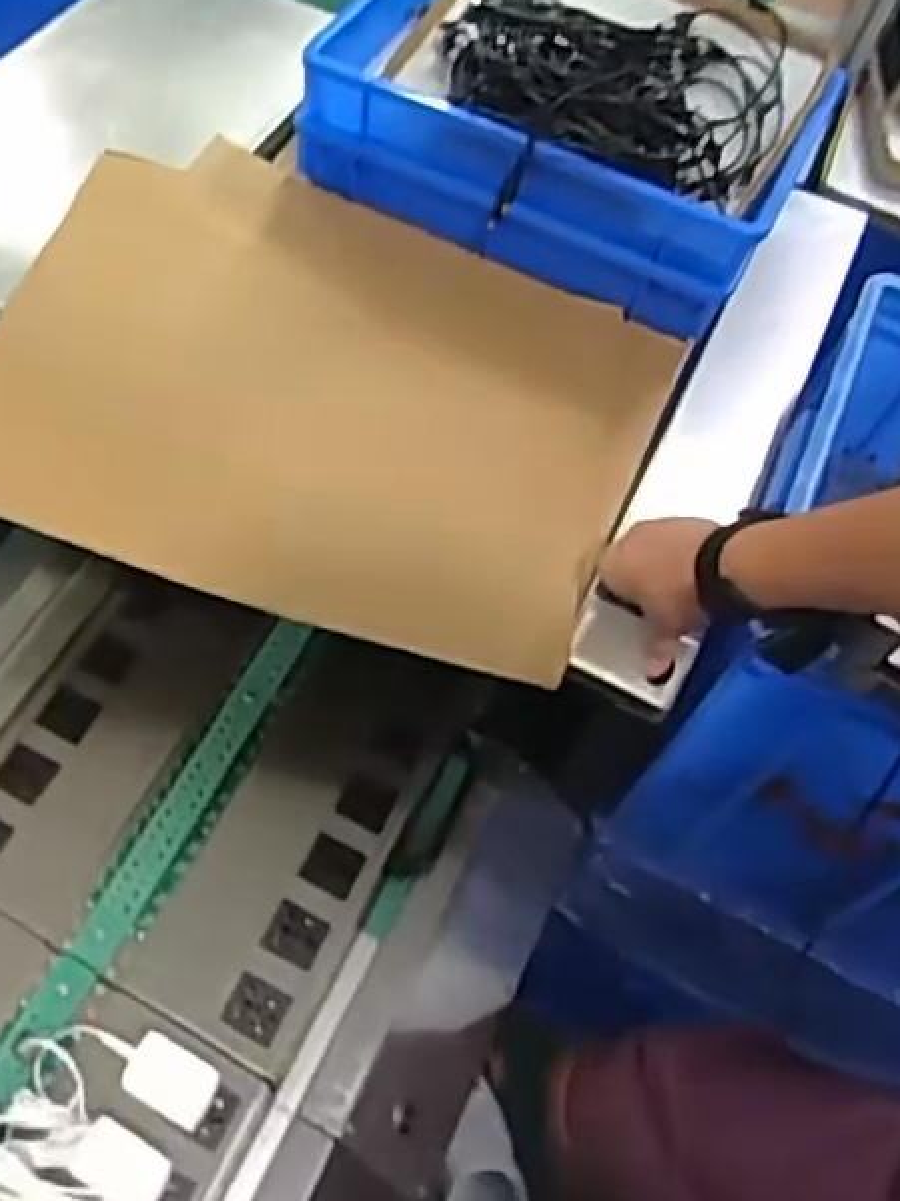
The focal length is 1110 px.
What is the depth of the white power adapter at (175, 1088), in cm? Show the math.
Edge pixels: (129, 1052), (211, 1106)
Actual span ≈ 6.8 cm
Apparent span = √((211 − 129)² + (1106 − 1052)²) = 98 px
Distance = focal length × actual span / apparent span = 1110 × 6.8 / 98 = 77.0 cm
